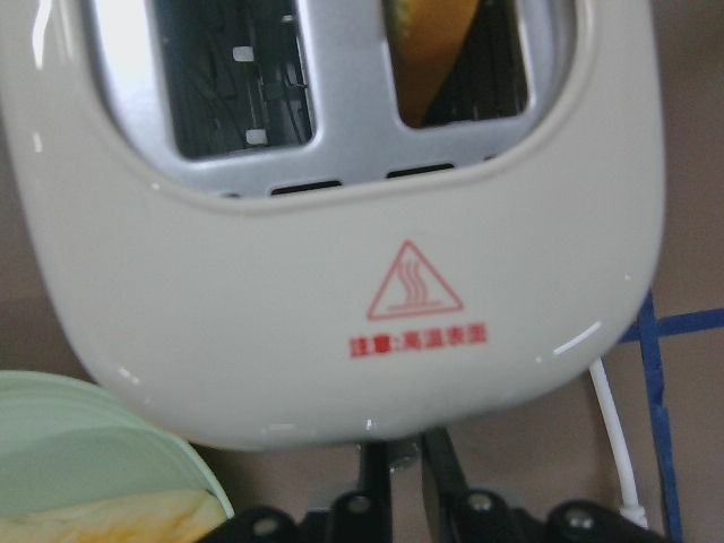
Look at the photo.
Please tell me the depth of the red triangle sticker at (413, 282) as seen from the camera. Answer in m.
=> 0.097 m
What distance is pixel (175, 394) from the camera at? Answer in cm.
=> 9.6 cm
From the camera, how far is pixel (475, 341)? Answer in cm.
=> 9.8 cm
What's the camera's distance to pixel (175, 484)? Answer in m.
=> 0.238 m
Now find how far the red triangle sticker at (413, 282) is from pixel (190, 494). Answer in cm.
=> 18.4 cm
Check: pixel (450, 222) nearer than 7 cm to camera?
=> no
